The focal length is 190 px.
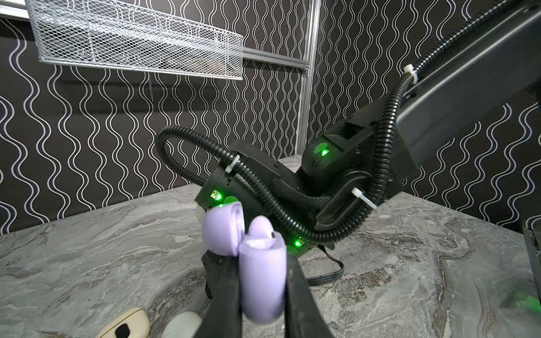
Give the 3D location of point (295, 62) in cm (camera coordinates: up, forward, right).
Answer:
(38.1, 81.2, 12.5)

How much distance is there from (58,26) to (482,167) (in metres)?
0.987

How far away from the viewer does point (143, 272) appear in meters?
0.318

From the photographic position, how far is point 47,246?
0.354m

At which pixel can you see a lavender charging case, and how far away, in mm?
(262, 281), 72 mm

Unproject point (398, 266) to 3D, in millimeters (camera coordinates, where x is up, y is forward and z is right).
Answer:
(-191, 354, 249)

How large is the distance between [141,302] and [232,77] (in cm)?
48.0

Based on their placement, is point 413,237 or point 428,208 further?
point 428,208

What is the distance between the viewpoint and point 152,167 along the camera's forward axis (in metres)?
0.565

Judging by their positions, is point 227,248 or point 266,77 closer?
point 227,248

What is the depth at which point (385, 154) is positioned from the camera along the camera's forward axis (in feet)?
0.433

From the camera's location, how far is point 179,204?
503mm

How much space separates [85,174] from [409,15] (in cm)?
100.4

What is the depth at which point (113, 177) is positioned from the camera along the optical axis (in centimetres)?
50.9

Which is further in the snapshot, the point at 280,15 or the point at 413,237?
the point at 280,15

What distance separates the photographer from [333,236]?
151mm

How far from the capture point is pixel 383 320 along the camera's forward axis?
0.881ft

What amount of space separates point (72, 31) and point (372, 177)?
48.8 cm
